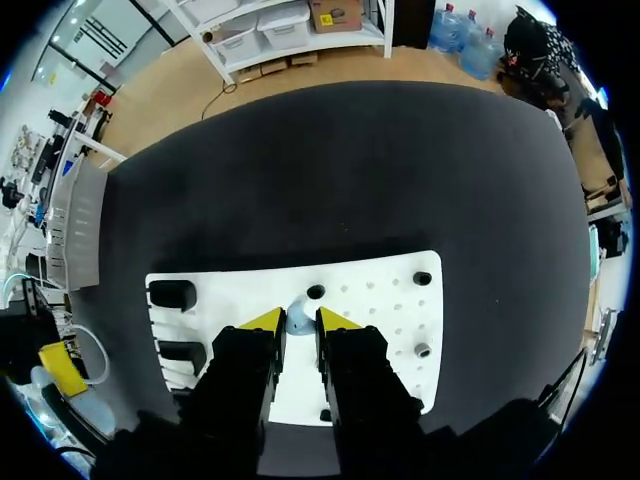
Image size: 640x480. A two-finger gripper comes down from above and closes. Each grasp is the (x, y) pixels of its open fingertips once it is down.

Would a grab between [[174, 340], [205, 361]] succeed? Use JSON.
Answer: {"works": false, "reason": "too_narrow"}

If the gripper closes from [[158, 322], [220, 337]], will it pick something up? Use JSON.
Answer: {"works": false, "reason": "misses"}

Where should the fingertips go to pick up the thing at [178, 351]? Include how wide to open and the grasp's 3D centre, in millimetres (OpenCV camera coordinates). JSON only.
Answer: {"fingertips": [[186, 331], [192, 368]], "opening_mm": 42, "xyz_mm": [-116, 116, 160]}

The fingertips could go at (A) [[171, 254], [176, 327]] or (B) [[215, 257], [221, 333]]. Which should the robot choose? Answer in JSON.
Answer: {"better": "A", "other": "misses"}

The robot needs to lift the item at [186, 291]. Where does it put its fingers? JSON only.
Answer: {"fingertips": [[176, 267], [179, 317]]}

